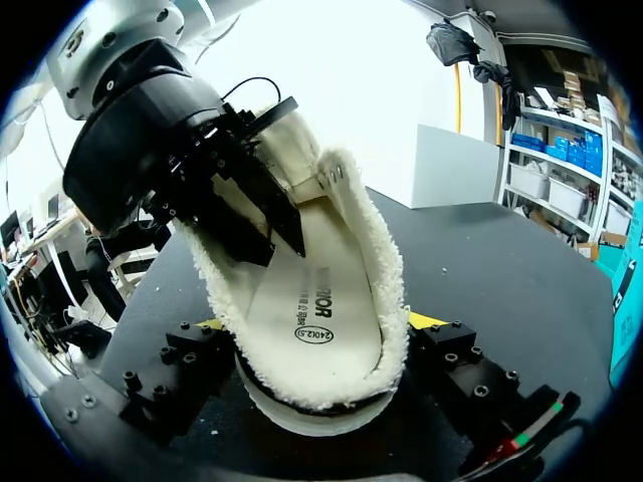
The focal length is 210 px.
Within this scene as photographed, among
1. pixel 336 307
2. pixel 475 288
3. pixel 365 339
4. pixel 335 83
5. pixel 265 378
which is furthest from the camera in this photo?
pixel 335 83

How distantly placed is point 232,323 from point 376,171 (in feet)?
1.32

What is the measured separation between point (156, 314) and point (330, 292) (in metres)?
0.14

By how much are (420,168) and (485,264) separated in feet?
0.61

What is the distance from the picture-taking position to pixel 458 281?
161mm

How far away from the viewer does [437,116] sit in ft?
4.79

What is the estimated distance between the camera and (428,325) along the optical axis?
0.09 m

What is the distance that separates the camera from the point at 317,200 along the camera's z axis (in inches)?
7.87

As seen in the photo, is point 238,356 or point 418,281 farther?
point 418,281

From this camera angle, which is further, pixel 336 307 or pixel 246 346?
pixel 336 307

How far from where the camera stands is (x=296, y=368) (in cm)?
7.5

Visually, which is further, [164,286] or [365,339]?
[164,286]

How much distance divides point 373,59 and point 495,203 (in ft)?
5.00

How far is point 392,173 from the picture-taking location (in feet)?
1.18

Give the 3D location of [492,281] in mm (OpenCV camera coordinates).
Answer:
(163, 41, 154)

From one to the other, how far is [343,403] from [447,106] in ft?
7.17

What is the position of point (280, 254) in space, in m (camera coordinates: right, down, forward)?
(-0.033, 0.012, 0.162)

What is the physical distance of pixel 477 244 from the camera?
21.8cm

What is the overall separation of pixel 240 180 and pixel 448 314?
170mm

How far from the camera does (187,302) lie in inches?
5.56

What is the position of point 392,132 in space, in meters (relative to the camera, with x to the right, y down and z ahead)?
(0.121, -0.189, 0.326)

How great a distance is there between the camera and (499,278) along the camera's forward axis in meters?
0.16

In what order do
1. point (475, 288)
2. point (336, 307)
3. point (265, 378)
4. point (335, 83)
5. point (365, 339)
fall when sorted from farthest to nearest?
point (335, 83) > point (475, 288) > point (336, 307) > point (365, 339) > point (265, 378)
